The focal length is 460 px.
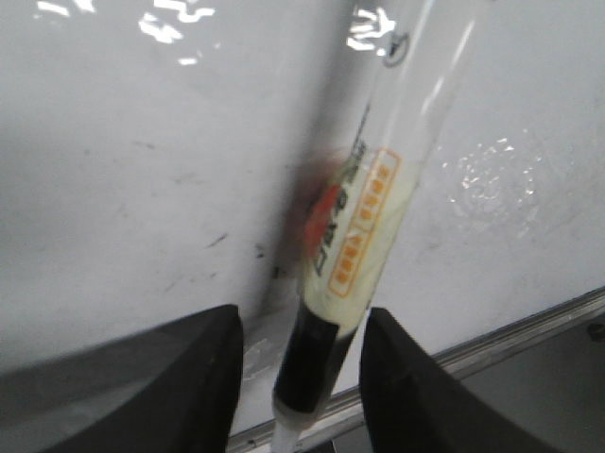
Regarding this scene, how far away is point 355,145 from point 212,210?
37 millimetres

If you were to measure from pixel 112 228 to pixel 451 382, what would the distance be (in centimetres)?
7.3

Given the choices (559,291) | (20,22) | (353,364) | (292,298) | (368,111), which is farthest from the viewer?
(559,291)

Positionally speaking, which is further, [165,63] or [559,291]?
[559,291]

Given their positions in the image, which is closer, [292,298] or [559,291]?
[292,298]

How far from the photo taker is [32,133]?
0.083 meters

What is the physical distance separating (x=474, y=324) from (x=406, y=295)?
5.8 cm

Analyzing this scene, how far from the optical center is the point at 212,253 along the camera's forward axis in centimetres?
11.5

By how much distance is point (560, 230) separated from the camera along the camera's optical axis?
7.80 inches

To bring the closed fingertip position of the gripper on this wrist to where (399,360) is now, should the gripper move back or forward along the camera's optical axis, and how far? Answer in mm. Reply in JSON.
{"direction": "back", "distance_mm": 29}

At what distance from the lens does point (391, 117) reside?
0.089m

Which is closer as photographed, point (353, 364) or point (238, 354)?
point (238, 354)

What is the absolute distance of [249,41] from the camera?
9.3 centimetres

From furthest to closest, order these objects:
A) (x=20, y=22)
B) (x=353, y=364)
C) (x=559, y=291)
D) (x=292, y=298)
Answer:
(x=559, y=291), (x=353, y=364), (x=292, y=298), (x=20, y=22)

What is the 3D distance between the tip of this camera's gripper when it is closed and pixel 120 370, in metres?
0.047

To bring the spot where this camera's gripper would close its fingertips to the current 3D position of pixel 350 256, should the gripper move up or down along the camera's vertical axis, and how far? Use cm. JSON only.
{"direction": "up", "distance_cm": 2.3}

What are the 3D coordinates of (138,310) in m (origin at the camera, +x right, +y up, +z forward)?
(-0.040, -0.025, 0.113)

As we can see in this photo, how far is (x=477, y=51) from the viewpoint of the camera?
0.398 ft

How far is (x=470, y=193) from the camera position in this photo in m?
0.153

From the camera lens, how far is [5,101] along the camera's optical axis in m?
0.079

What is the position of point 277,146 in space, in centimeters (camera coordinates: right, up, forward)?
(-0.6, 1.4, 10.8)

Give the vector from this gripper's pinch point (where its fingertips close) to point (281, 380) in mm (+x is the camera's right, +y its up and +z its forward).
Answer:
(-5, -11, 1)

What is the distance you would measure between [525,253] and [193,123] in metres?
0.154

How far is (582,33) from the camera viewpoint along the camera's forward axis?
138mm

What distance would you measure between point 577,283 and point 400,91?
0.204 m

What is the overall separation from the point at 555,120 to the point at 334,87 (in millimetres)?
89

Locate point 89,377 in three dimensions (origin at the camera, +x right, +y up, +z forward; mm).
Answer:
(-52, -42, 115)
